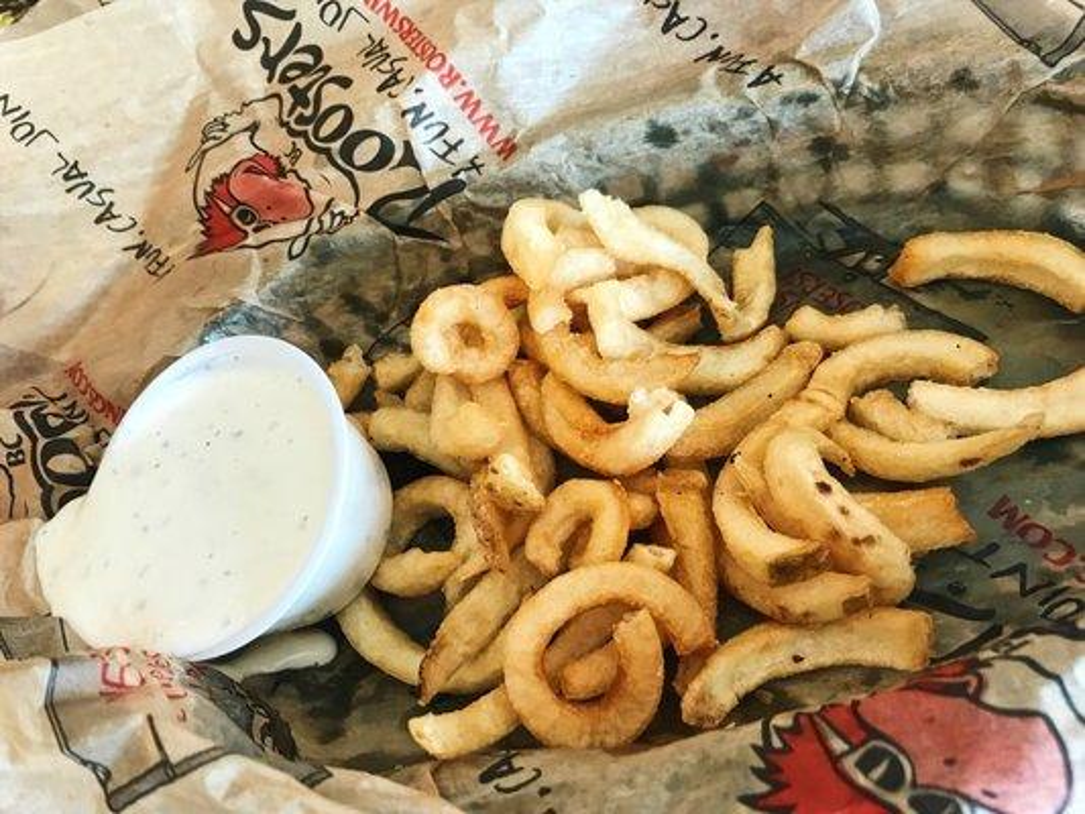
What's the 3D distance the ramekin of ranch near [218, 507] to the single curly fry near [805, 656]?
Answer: 12.4 centimeters
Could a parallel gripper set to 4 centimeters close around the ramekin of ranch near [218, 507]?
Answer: no
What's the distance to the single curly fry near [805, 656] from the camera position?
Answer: 38.9 centimeters
